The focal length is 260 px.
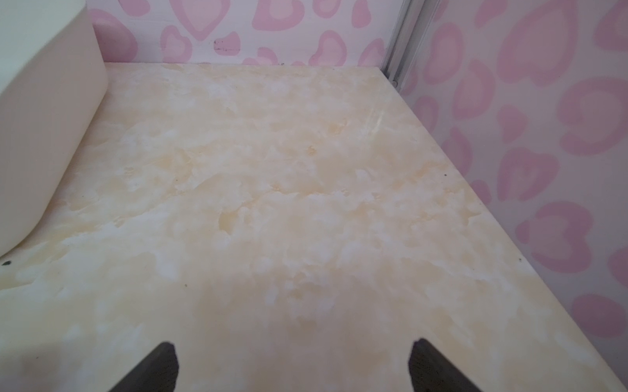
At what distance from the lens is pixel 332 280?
0.632ft

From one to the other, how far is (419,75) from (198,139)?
356mm

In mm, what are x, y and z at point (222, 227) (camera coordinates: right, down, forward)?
(-73, 23, 201)

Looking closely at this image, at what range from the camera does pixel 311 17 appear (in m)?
0.376

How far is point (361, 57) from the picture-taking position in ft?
1.434

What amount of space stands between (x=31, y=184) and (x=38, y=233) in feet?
0.110

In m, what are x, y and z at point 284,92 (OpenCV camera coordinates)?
(-0.040, -0.123, 0.341)

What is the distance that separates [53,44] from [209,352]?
22.6 cm

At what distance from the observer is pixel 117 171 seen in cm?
21.0

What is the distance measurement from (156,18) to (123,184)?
0.232 m

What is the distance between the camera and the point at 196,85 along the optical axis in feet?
1.014

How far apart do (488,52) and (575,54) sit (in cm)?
8.7

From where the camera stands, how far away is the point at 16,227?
0.491ft

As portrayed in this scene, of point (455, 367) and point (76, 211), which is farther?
point (76, 211)

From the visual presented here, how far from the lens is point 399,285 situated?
0.202 metres

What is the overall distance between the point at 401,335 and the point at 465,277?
78 millimetres

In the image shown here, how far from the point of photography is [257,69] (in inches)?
14.28

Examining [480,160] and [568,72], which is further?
[480,160]

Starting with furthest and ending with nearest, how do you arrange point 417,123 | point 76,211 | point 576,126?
point 417,123 → point 576,126 → point 76,211

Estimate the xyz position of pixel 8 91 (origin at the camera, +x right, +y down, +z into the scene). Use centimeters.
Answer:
(-17.6, -5.6, 13.7)

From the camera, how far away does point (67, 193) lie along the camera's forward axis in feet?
0.615

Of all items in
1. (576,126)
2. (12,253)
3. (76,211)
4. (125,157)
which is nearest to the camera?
(12,253)

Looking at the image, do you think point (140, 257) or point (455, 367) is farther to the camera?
point (140, 257)
